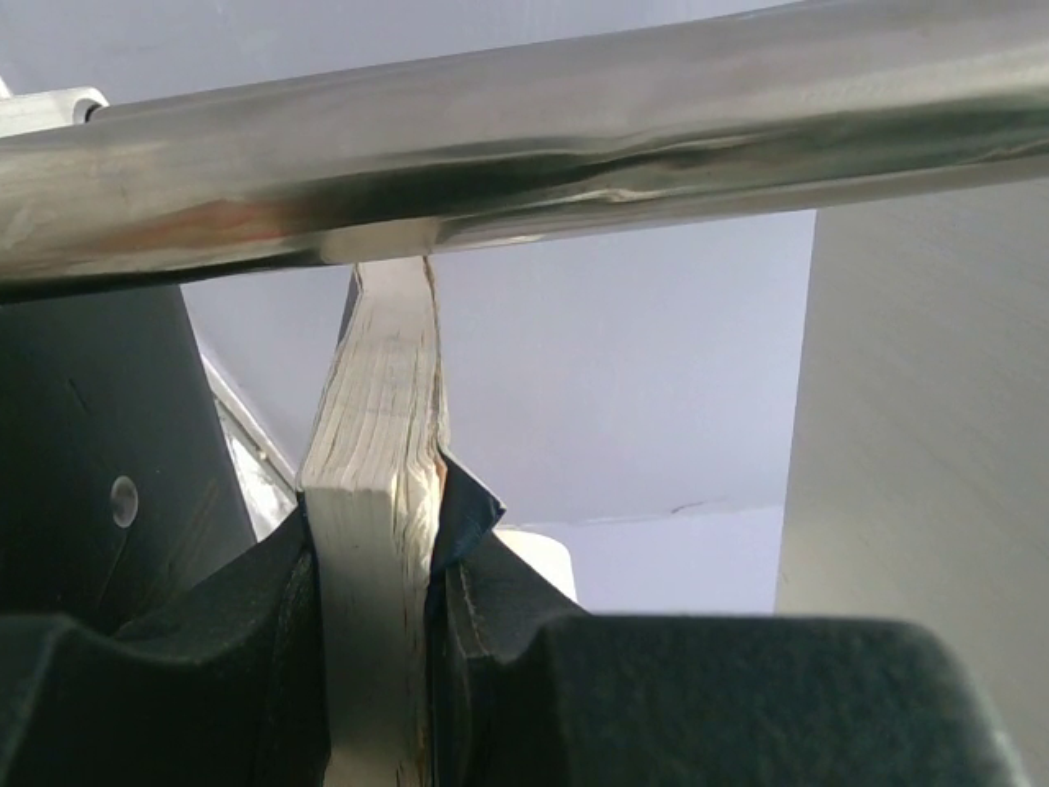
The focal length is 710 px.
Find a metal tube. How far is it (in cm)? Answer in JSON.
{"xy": [807, 105], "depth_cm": 9.1}
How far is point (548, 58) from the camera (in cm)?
9.6
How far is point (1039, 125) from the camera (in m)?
0.090
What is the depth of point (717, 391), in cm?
61.9
